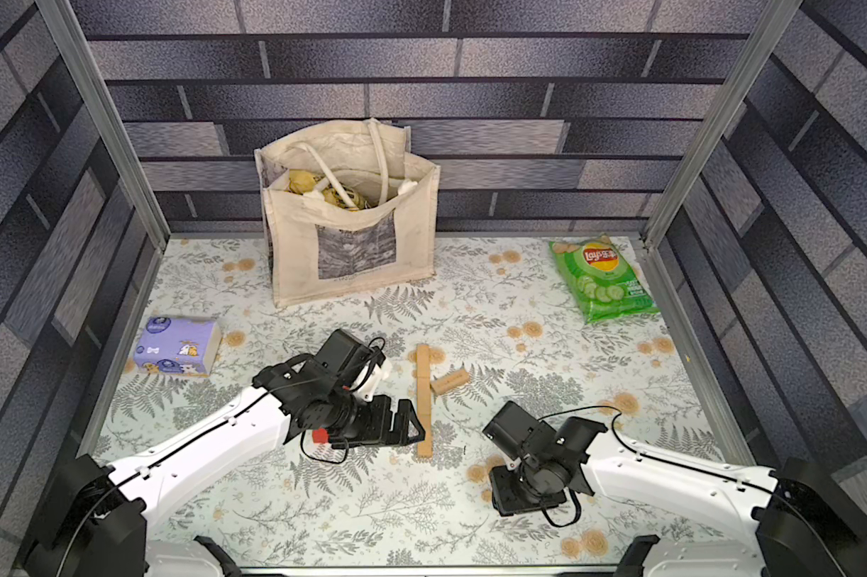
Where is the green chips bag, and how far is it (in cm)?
(597, 273), 107.0 cm
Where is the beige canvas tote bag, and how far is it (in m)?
(345, 202), 0.958 m
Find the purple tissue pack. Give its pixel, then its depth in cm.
(165, 345), 97.3 cm
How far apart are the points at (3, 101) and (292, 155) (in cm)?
45.8
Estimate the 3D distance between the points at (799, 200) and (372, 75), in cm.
75.6
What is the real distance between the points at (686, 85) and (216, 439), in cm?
103.6
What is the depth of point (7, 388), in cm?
76.1
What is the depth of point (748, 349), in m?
0.952
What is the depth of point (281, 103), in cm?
100.8
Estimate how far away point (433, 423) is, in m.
0.936
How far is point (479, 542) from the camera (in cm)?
80.9
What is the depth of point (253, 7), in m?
0.874
